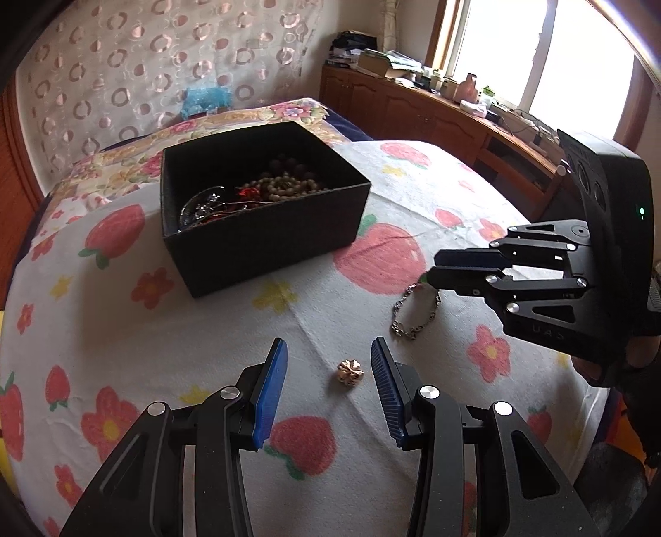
Question: What's the depth to the gold charm at [350, 370], in inches?
Answer: Approx. 5.3 inches

Question: Camera-to-spot at [383, 288] range, in inches?
Answer: Approx. 7.0 inches

Question: How far is the spot at [525, 400] from where the picture was taken, in inches?
Answer: Approx. 5.3 inches

Question: I'd like to know the distance between the gold charm at [350, 370] and the spot at [383, 288]. Answer in inches.
Answer: Approx. 2.7 inches

Question: From the camera, how far is the spot at [226, 126], in inches?
Answer: Approx. 37.4 inches

Question: Tell me the depth offset from the spot at [232, 215] to the spot at [247, 124]. Answer in inches.
Answer: Approx. 34.0 inches

Question: What's the range from the camera to the spot at [143, 363], in inches?
Answer: Approx. 4.7 inches

Question: depth from camera for the spot at [260, 196]
Answer in inches.
Answer: Approx. 7.2 inches

